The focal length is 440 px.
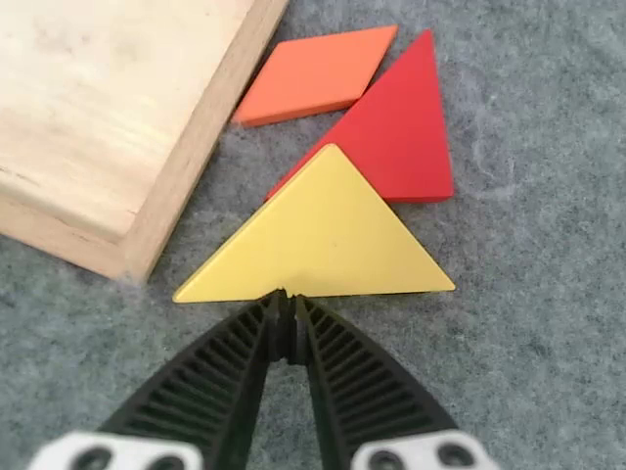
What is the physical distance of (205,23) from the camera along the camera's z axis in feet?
0.504

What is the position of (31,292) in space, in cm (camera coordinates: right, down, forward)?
(-8.5, 1.7, 12.9)

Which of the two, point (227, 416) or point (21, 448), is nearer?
point (227, 416)

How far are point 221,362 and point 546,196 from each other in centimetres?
15.2

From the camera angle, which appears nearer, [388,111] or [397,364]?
[397,364]

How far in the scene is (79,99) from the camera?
0.139 m

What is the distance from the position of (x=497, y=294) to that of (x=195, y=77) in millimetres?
136

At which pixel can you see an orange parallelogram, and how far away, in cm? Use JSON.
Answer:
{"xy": [315, 73], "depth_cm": 15.6}

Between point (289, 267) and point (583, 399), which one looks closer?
point (289, 267)

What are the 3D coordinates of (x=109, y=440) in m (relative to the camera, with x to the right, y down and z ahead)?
(-0.035, 0.034, 0.073)

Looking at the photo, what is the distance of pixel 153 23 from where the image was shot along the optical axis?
0.149 m

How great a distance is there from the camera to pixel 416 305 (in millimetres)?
161

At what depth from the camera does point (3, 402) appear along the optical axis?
123mm

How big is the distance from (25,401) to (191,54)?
118mm

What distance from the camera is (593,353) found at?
0.179 meters

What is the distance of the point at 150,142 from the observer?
0.142 m

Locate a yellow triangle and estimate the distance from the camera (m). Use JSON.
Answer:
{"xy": [318, 236], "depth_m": 0.140}

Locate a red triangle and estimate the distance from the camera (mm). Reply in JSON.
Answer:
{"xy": [396, 132], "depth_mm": 160}

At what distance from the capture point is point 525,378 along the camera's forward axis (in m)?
0.169
